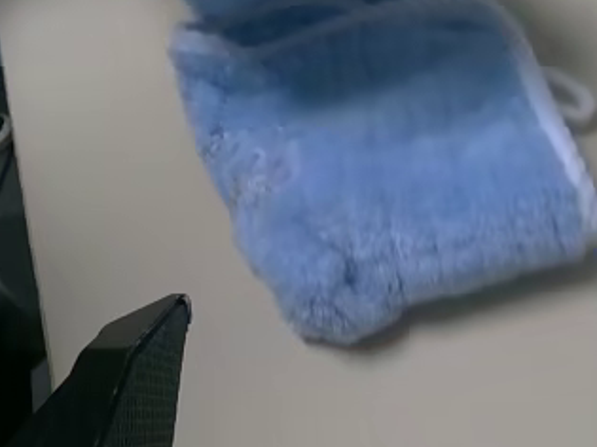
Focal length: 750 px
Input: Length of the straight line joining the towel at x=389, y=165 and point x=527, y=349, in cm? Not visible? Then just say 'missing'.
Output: About 8.0 cm.
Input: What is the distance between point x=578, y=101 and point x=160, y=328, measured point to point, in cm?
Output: About 20.9 cm.
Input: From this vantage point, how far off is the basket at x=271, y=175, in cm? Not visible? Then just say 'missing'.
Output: missing
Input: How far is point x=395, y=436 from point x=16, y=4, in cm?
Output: About 29.1 cm.
